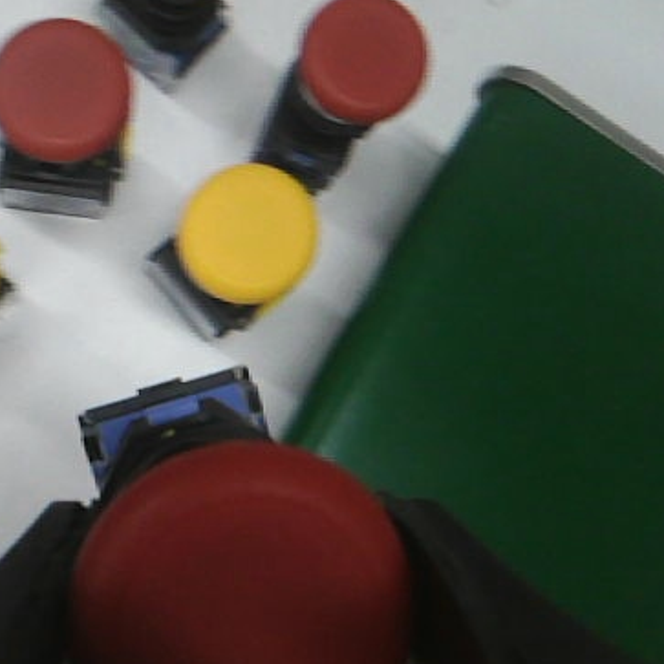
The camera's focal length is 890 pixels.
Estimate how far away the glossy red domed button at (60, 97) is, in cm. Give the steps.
Actual size ~ 3.7 cm
Edges: (60, 19), (60, 161)
Size in pixels = 161 - 19 = 142 px
Distance from the camera = focal length * actual size / size in pixels = 890 * 3.7 / 142 = 23.2 cm
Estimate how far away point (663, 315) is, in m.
0.264
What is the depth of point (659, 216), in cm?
26.6
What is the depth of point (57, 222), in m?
0.304
